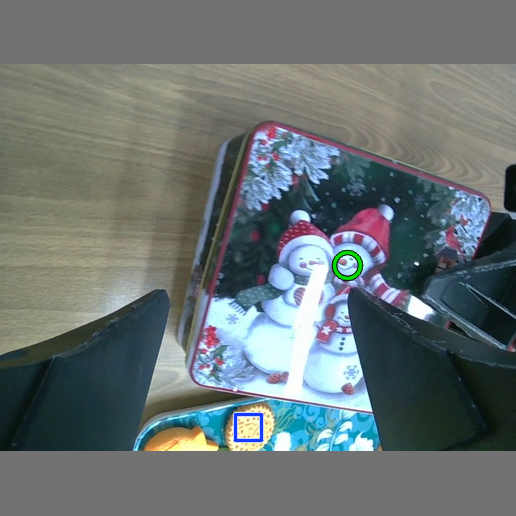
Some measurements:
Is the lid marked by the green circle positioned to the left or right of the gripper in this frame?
Right.
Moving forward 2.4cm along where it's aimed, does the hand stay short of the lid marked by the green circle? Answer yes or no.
Yes.
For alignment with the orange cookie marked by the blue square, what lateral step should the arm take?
Left 0.9cm.
